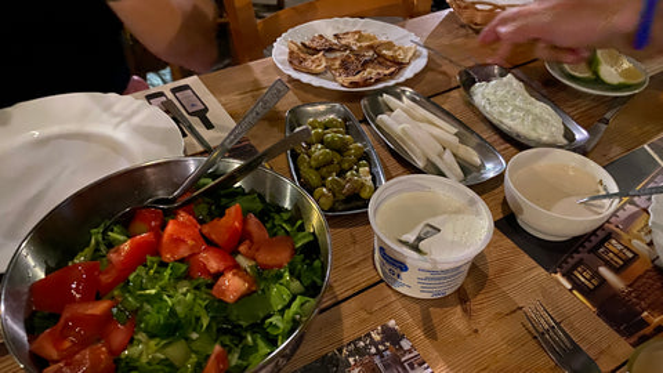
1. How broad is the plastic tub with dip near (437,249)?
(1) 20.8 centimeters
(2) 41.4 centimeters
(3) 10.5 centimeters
(3)
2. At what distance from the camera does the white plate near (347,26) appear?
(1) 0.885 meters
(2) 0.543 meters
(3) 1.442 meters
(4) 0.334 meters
(1)
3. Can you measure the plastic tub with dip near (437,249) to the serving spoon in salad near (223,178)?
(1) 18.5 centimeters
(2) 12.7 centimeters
(1)
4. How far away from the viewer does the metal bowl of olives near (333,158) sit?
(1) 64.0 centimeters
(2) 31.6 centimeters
(1)
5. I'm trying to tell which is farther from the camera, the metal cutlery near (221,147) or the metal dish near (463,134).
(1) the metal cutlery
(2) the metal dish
(2)
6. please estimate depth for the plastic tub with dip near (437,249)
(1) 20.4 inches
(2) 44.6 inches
(1)
